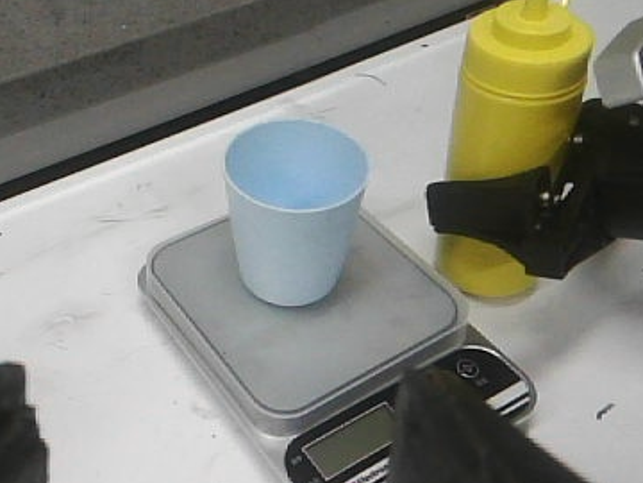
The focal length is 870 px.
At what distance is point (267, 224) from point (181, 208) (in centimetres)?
18.2

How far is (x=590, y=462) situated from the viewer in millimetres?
473

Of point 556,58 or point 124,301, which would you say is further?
point 124,301

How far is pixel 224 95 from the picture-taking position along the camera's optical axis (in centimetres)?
67.8

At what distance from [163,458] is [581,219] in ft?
0.79

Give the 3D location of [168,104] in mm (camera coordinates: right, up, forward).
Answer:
(-114, 102, 645)

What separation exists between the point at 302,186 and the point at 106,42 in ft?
0.60

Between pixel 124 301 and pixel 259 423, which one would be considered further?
pixel 124 301

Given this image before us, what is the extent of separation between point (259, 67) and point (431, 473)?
603mm

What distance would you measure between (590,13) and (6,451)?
812 mm

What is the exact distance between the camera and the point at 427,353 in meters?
0.48

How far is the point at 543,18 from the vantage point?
43.9 cm

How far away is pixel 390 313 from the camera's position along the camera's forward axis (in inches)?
19.27

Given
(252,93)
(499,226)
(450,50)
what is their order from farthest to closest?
(450,50) → (252,93) → (499,226)

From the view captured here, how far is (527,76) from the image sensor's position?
0.43 m

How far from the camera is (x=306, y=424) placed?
0.45m

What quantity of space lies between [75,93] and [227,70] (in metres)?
0.13

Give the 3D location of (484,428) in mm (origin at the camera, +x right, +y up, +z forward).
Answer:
(17, -20, 97)

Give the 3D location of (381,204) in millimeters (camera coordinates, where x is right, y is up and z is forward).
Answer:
(41, 25, 613)

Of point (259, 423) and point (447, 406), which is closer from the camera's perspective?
point (447, 406)

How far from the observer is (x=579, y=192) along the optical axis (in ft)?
1.46

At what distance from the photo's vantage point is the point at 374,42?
29.80 inches

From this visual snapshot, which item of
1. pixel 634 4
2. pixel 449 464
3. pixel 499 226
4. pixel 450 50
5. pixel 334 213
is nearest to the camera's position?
pixel 449 464
